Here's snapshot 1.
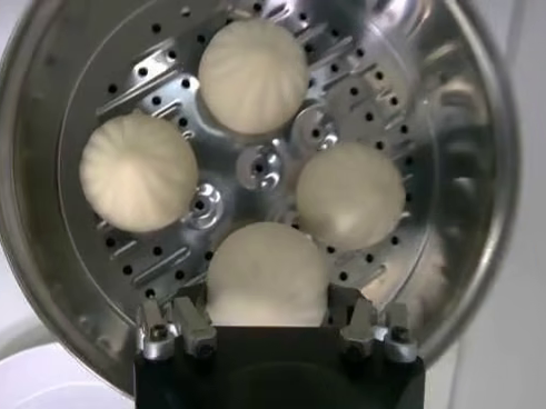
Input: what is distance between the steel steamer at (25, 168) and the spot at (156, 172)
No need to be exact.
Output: 0.07 m
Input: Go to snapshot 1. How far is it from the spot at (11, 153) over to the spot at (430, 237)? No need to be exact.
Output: 0.28 m
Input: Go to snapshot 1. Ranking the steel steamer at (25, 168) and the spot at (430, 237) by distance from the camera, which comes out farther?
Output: The spot at (430, 237)
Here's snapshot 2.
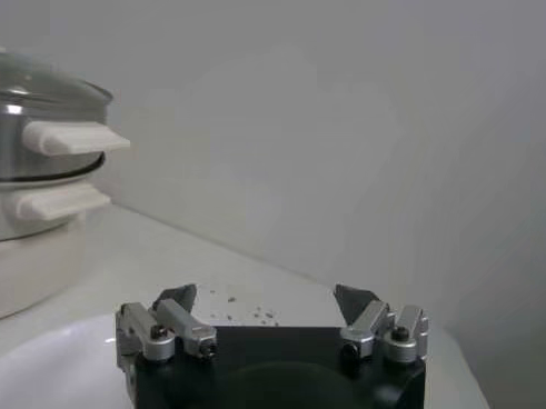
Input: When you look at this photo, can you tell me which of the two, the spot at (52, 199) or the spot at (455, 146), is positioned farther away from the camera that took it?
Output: The spot at (455, 146)
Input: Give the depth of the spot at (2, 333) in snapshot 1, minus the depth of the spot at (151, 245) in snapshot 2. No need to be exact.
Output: -0.21 m
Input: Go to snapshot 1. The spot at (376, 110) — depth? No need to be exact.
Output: 0.28 m
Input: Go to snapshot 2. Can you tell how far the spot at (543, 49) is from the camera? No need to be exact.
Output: 0.51 m
